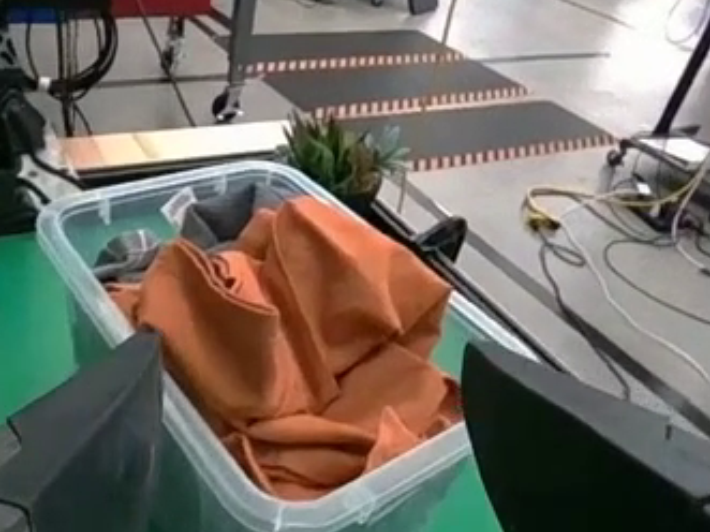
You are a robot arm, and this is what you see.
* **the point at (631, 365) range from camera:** 2.12m
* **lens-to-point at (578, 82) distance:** 4.19m
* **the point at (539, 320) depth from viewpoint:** 2.20m
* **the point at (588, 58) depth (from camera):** 4.63m
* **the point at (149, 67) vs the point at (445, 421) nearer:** The point at (445, 421)
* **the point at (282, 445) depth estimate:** 0.34m
